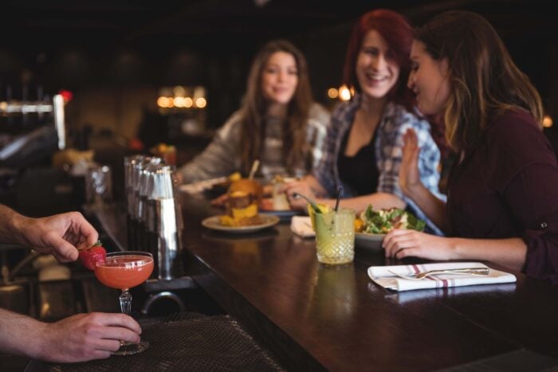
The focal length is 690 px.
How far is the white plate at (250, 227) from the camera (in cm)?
265.4
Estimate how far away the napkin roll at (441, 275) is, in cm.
180.6
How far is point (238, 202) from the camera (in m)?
2.660
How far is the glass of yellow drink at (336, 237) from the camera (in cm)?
207.2
